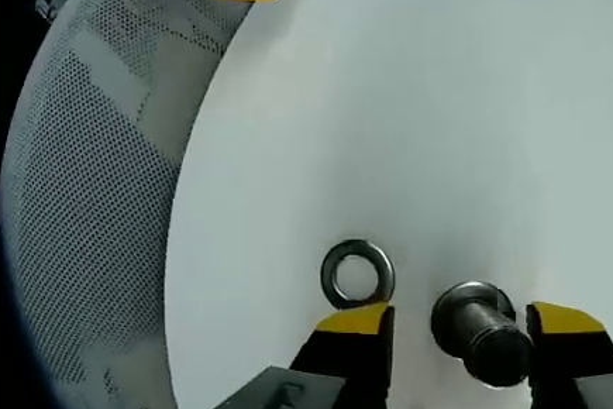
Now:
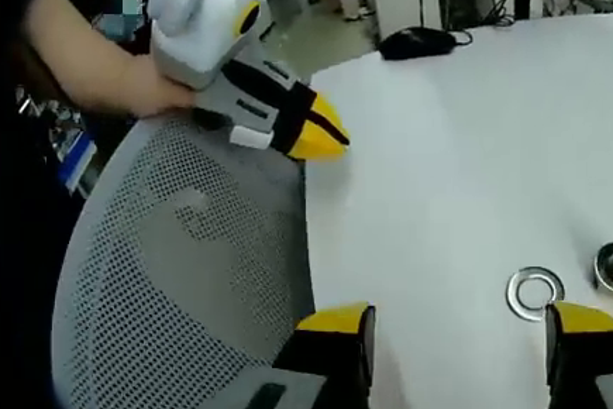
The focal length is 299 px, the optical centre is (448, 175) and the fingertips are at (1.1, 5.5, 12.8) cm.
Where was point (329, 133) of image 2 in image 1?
out of view
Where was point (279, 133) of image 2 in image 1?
out of view
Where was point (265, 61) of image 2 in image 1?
out of view
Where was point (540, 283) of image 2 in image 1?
[367, 266]
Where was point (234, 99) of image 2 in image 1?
out of view
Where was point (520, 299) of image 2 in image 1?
[336, 279]
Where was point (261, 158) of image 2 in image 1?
out of view
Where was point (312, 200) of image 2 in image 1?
[236, 44]
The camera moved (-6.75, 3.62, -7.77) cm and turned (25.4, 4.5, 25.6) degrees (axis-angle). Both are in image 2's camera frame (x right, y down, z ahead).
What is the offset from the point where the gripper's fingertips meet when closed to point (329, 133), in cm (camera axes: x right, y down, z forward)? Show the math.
Match in image 1: out of view, so can't triangulate
Depth ≈ 22.6 cm
Right of the camera ≈ -9.7 cm
Down from the camera ≈ -3.4 cm
From the fingertips = (right, down, depth) − fingertips = (-9.7, -3.4, 22.6) − (1.1, 5.5, 12.8) = (-10.8, -8.9, 9.8) cm
Between the fingers? no
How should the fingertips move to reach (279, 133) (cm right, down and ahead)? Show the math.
Match in image 1: out of view, so can't triangulate
Depth ≈ 18.9 cm
Right of the camera ≈ -12.2 cm
Down from the camera ≈ -3.0 cm
From the fingertips = (right, down, depth) − fingertips = (-12.2, -3.0, 18.9) − (1.1, 5.5, 12.8) = (-13.3, -8.5, 6.1) cm
Between the fingers? no
